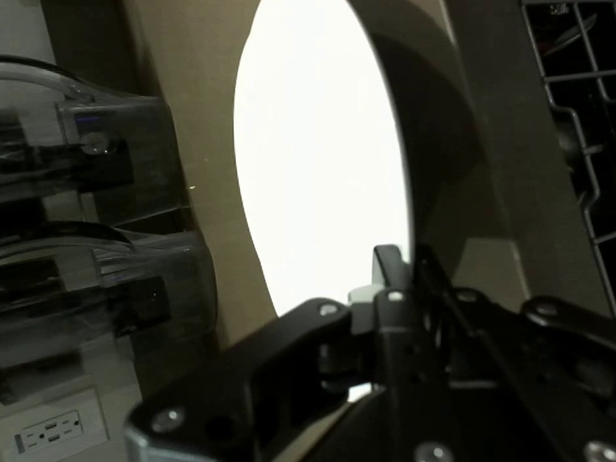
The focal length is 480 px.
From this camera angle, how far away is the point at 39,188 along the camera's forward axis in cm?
56.9

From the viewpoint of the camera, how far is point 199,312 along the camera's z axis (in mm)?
600

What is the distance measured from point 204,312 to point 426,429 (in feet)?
1.82

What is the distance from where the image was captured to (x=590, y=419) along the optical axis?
7.5 cm

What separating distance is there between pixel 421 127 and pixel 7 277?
1.535 feet

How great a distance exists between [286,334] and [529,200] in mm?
115

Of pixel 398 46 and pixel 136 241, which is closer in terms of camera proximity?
pixel 398 46

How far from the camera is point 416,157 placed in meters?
0.21

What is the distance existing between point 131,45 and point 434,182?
0.67 metres

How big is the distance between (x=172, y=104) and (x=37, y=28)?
30.7 centimetres

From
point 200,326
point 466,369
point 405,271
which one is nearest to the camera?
point 466,369

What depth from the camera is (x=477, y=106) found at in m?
0.17

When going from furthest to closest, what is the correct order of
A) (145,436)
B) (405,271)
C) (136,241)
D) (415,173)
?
(136,241)
(415,173)
(405,271)
(145,436)

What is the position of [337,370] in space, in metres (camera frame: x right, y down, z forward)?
(0.008, 0.035, 0.122)

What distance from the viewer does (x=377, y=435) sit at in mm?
81

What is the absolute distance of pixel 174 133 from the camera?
0.61 metres

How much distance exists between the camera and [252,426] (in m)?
0.09

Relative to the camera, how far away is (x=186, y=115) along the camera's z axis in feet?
1.77

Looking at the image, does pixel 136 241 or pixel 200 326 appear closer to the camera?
pixel 136 241

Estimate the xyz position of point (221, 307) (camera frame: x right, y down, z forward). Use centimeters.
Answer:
(-10.5, 9.4, 59.0)

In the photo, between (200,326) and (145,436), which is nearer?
(145,436)

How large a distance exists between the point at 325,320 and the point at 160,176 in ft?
1.80

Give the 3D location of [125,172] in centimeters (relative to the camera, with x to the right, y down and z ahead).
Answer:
(-22.6, -7.3, 60.5)
